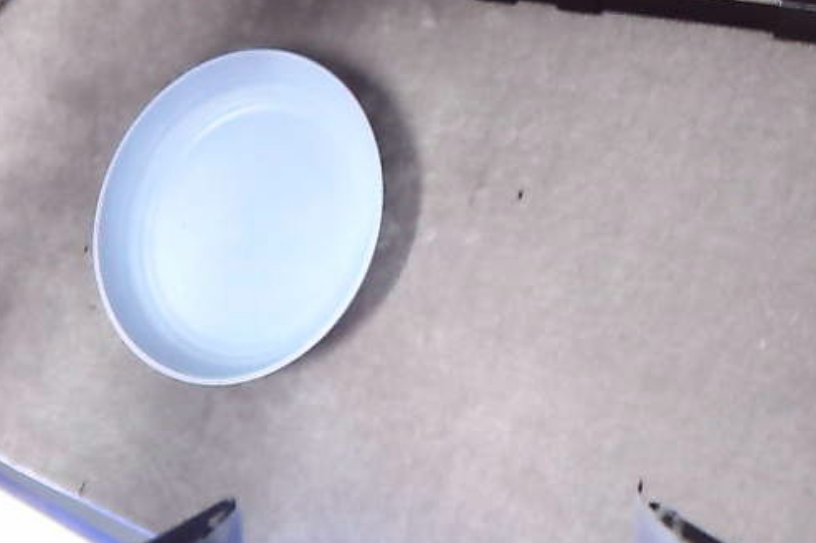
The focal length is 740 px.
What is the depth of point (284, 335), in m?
0.432
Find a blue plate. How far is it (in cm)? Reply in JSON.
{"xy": [238, 213], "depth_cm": 45.9}
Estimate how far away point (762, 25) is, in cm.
36.2
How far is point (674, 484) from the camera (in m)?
0.356
